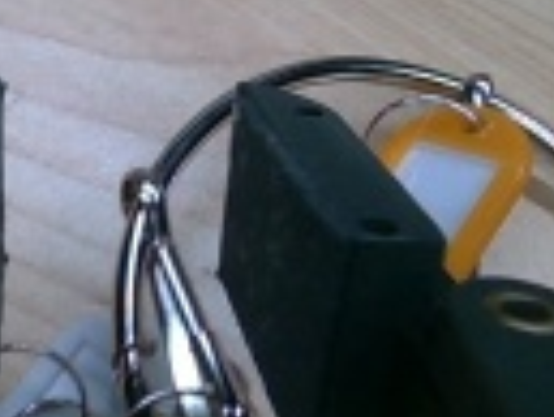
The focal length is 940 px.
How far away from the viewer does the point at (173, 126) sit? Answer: 152 mm
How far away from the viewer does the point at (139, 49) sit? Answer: 157 mm
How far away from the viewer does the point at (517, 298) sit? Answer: 78 mm
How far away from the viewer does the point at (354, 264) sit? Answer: 77 mm
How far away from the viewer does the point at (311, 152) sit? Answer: 91 mm
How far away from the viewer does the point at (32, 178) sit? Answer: 144 mm
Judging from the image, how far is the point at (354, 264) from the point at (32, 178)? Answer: 81 mm
